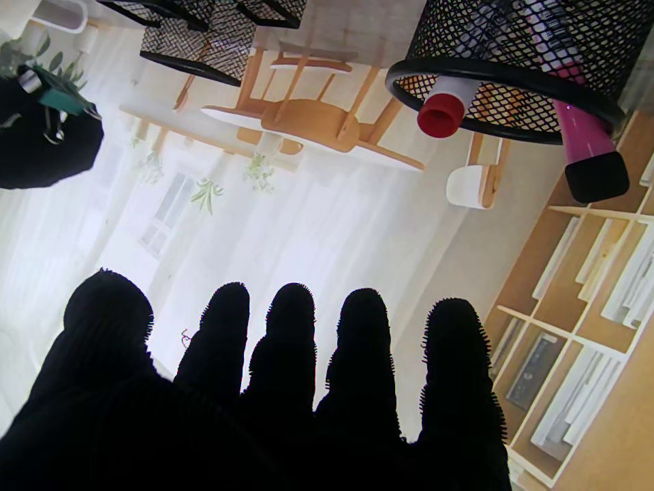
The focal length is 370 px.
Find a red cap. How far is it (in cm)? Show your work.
Pixel: (440, 114)
Edges: (424, 104), (458, 127)
Apparent span = sqrt((458 - 424)**2 + (127 - 104)**2) = 41 px
True span ~ 1.4 cm
Distance from the camera = focal length * true span / apparent span = 370 * 1.4 / 41 = 12.6 cm
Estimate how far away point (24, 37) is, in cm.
102.4
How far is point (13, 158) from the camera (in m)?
0.31
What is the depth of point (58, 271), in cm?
82.6
